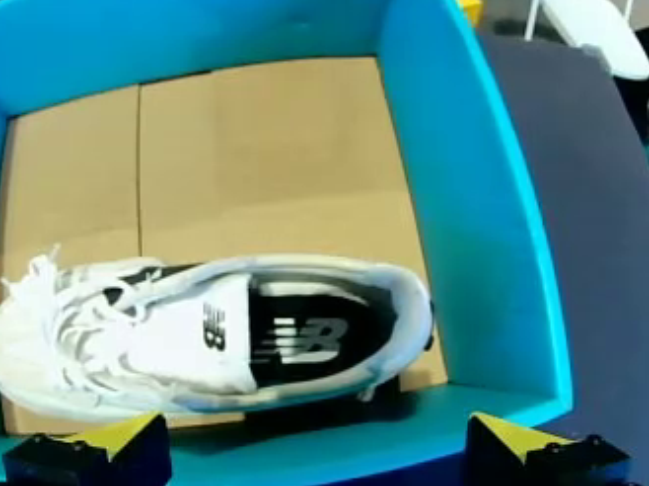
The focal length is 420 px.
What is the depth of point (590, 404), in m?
0.296
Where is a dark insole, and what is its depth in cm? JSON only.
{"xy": [304, 336], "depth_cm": 24.4}
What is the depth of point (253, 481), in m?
0.140
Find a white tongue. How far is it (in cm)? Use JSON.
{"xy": [192, 340], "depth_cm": 18.1}
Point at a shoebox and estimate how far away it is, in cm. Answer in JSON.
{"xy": [247, 58], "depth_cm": 31.7}
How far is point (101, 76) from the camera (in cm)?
28.9
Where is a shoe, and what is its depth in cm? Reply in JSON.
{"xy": [243, 334], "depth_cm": 17.6}
